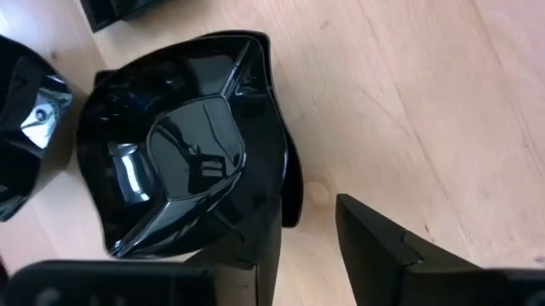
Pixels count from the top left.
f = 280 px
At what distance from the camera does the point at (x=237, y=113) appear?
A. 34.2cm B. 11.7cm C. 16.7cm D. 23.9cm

B

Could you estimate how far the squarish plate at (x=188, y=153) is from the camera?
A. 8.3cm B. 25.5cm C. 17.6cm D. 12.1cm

D

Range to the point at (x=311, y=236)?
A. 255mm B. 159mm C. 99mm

B

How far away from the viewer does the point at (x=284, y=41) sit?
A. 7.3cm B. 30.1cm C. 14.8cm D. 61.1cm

C

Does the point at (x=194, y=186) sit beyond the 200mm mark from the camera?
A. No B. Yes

A

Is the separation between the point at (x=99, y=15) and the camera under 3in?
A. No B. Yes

A

